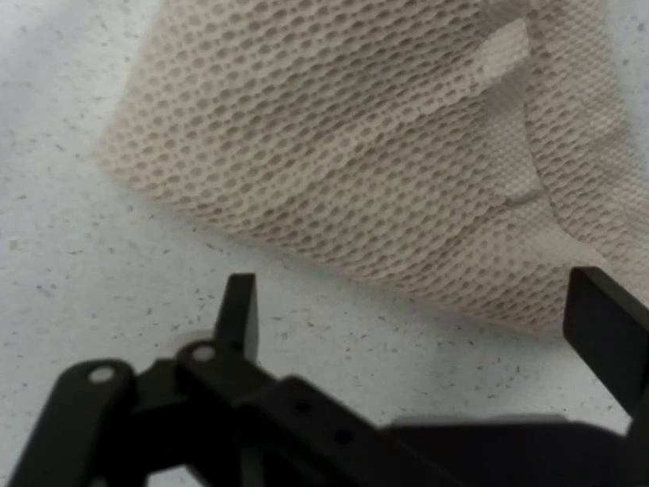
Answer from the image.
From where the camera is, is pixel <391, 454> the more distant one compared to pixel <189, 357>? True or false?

False.

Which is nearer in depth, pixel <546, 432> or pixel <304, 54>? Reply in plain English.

Pixel <546, 432>, I think.

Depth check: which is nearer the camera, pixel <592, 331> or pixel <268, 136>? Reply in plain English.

Pixel <592, 331> sits closer.

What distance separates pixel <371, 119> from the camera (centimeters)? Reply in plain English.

Depth: 19.8 cm.

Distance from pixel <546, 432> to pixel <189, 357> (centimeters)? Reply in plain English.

Around 6.3 cm.

